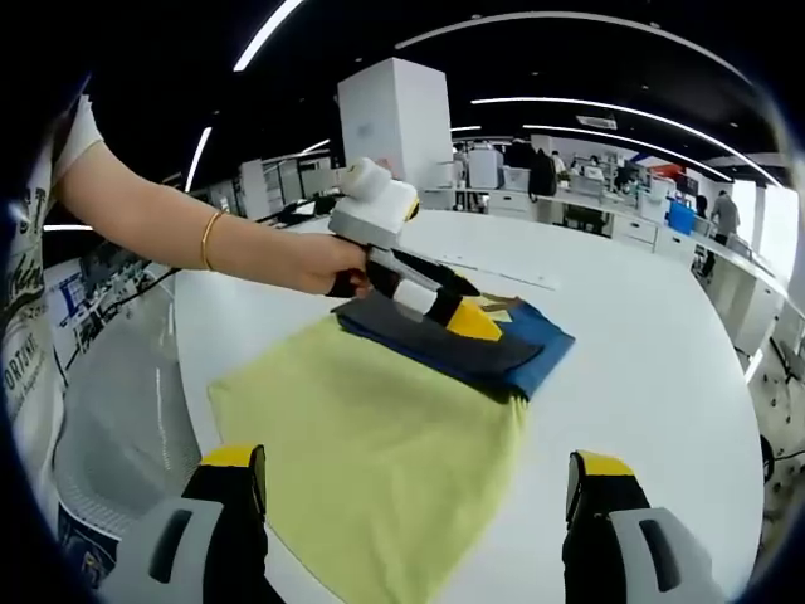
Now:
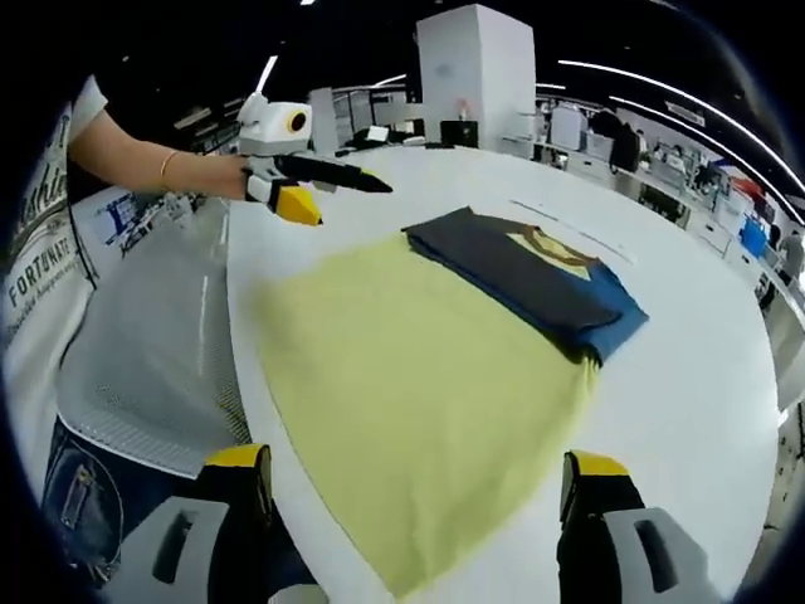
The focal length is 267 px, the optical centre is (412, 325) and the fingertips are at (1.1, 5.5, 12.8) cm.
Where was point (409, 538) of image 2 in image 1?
[382, 582]
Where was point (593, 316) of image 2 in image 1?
[515, 356]
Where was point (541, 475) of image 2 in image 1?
[489, 513]
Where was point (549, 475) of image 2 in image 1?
[497, 511]
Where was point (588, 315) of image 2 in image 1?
[510, 356]
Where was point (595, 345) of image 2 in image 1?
[519, 385]
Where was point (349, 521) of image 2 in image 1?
[327, 576]
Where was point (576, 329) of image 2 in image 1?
[500, 373]
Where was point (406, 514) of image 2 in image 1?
[374, 563]
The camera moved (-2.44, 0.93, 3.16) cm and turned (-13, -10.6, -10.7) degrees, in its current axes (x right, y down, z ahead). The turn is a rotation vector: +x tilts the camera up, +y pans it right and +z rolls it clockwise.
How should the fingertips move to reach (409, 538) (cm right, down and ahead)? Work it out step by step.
Match in image 1: (382, 582)
Lens distortion: too large to triangulate
Depth ≈ 12.9 cm
Right of the camera ≈ -0.2 cm
Down from the camera ≈ 13.5 cm
Offset = (right, down, depth) - fingertips = (-0.2, 13.5, 12.9) - (1.1, 5.5, 12.8) = (-1.3, 8.0, 0.1) cm
Is that point where the fingertips would close? no
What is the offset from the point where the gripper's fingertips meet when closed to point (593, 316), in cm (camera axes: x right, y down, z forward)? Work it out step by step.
Match in image 1: (515, 356)
Lens distortion: too large to triangulate
Depth ≈ 24.1 cm
Right of the camera ≈ 19.5 cm
Down from the camera ≈ -0.9 cm
Offset = (right, down, depth) - fingertips = (19.5, -0.9, 24.1) - (1.1, 5.5, 12.8) = (18.4, -6.4, 11.3) cm
Is that point where the fingertips would close? no
